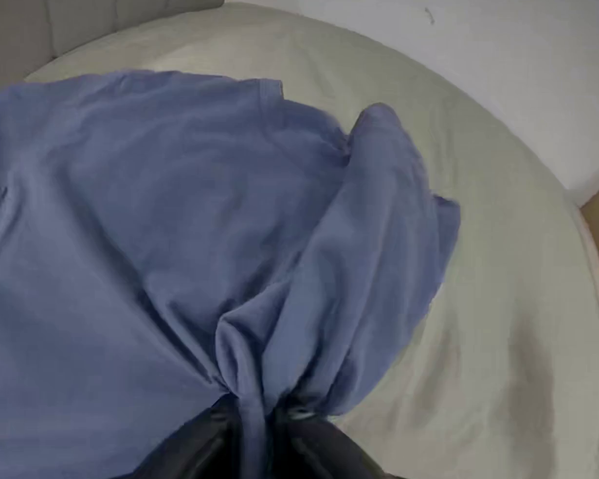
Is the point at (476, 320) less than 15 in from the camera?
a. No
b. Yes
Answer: b
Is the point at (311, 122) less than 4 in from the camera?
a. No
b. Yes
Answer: a
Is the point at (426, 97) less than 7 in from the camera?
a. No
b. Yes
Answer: a
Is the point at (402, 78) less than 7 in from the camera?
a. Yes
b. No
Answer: b
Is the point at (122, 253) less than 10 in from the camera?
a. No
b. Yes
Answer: b
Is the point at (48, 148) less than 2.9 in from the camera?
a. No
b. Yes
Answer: a
